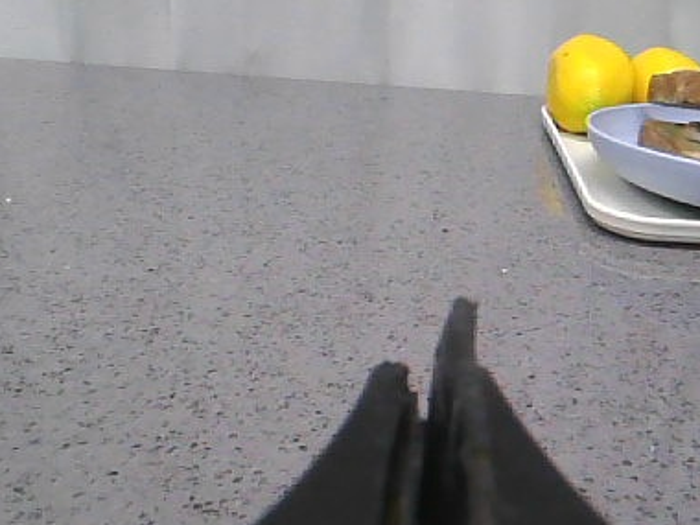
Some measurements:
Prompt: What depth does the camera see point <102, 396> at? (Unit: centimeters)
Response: 31cm.

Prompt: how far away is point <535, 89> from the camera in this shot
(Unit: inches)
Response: 31in.

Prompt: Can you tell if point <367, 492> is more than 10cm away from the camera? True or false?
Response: False.

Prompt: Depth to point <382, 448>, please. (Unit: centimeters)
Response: 10cm.

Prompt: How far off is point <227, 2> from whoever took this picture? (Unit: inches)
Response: 30in.

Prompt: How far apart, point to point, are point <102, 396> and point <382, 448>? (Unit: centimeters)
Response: 23cm.

